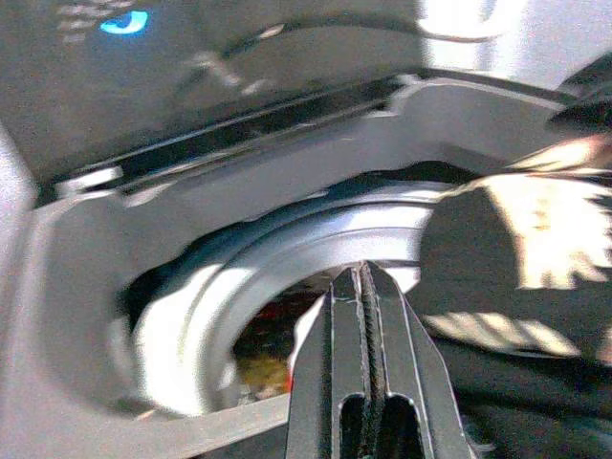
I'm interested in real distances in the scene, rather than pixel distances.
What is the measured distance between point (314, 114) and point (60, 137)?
0.240 m

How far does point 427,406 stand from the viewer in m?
0.064

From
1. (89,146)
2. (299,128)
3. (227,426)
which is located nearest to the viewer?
(227,426)

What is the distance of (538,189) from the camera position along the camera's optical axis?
0.723ft

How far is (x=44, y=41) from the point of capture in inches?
12.20

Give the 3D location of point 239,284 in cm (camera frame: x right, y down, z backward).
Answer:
(-8.1, 6.8, -46.3)

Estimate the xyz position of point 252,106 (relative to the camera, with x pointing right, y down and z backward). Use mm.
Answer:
(-58, -129, -415)

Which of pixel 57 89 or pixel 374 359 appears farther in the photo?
pixel 57 89

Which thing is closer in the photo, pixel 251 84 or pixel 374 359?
pixel 374 359

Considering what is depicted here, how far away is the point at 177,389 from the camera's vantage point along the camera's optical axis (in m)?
0.336

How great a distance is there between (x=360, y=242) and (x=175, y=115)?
10.53 inches

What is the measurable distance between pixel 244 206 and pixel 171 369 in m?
0.176

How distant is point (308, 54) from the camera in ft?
1.360

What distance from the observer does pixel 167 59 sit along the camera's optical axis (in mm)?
357

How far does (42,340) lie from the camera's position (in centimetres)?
18.7

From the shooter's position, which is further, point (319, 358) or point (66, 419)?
point (66, 419)

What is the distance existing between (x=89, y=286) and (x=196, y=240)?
16.2cm

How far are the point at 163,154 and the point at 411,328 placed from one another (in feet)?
1.145

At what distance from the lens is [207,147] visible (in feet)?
1.278

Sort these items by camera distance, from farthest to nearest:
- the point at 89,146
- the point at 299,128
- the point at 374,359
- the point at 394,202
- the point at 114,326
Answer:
1. the point at 394,202
2. the point at 299,128
3. the point at 89,146
4. the point at 114,326
5. the point at 374,359

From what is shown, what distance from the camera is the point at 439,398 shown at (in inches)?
2.60

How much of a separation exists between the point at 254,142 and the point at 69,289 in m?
0.223

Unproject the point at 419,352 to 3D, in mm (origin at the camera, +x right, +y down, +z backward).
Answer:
(21, 24, -74)
